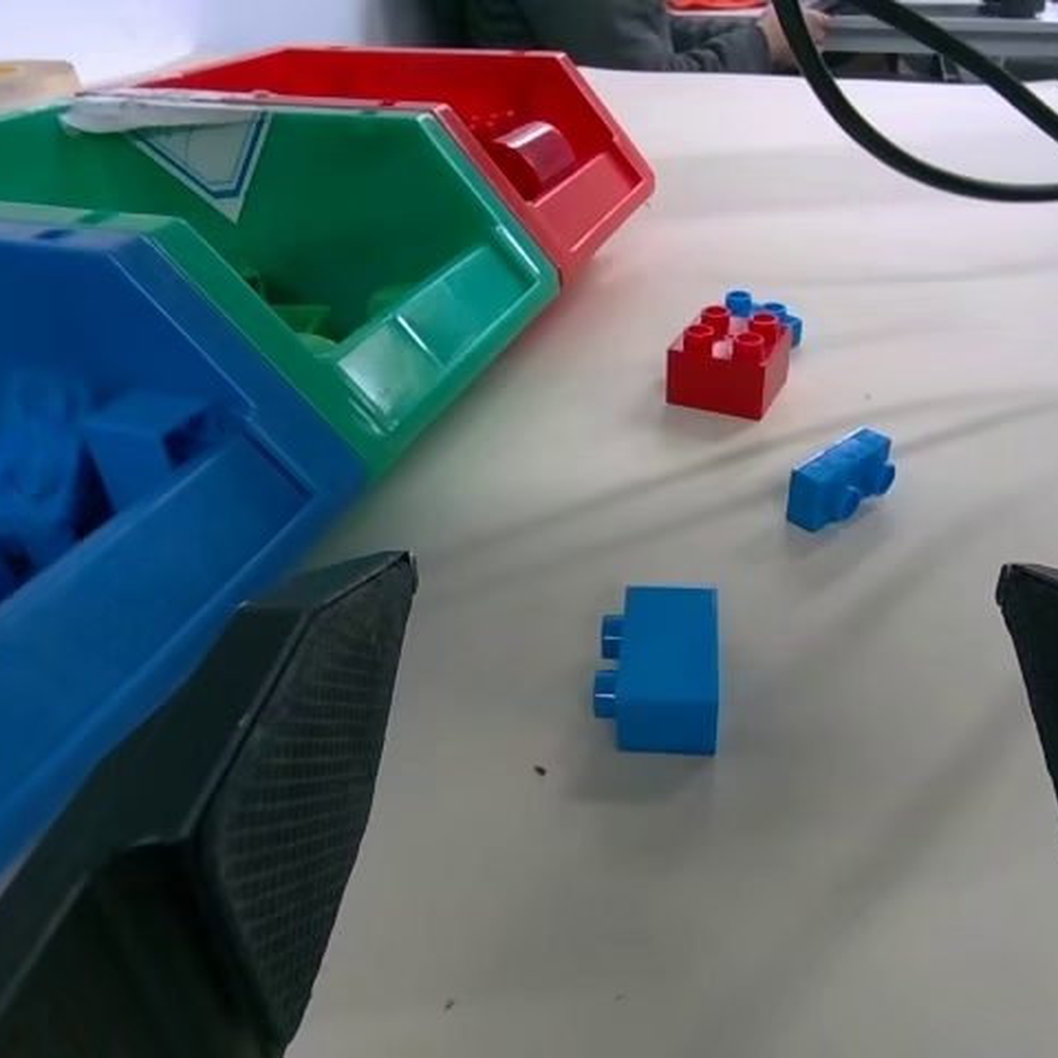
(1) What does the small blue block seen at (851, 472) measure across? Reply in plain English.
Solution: That'd be about 1.7 centimetres.
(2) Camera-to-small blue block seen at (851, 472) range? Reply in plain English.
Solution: I'd say 21.8 centimetres.
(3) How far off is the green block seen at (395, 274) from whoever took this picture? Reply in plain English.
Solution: The green block seen at (395, 274) sits about 28.4 centimetres away.
